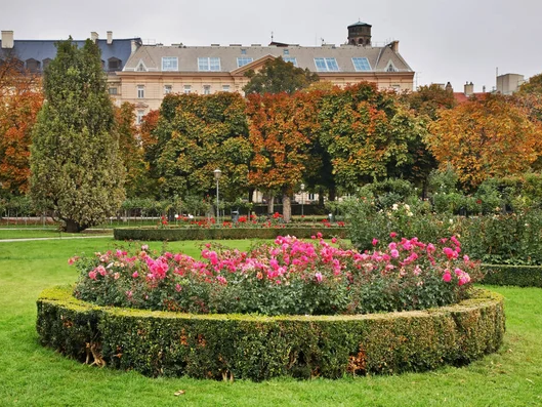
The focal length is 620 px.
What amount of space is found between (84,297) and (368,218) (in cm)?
841

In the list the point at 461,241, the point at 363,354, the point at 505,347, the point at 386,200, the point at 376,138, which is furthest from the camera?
the point at 376,138

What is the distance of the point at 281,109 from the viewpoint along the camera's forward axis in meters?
38.7

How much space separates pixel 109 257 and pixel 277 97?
107 feet

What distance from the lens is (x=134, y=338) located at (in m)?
6.40

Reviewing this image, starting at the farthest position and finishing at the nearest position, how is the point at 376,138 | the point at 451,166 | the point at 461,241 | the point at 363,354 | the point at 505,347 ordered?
the point at 376,138 → the point at 451,166 → the point at 461,241 → the point at 505,347 → the point at 363,354

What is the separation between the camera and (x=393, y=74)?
2722 inches

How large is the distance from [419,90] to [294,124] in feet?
51.2

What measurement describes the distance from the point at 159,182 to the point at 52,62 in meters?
14.3

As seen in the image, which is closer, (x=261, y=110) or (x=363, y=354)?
(x=363, y=354)

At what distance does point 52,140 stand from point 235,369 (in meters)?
24.2

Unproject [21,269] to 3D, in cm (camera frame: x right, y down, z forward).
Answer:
(-605, 159, 1517)

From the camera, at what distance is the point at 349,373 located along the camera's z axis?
6.27 metres

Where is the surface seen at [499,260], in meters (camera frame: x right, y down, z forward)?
(4.88, 1.23, 13.29)

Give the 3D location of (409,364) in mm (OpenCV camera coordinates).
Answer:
(1428, 1661, 6433)

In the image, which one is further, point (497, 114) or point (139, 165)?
point (139, 165)

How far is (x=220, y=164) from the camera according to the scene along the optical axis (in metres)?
38.5

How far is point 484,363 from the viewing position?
6.81 meters

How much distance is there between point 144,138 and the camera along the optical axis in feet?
146

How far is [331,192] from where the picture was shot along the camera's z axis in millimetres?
43682

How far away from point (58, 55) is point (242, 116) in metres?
13.7

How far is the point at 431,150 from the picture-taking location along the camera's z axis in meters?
36.2

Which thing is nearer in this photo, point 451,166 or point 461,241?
point 461,241
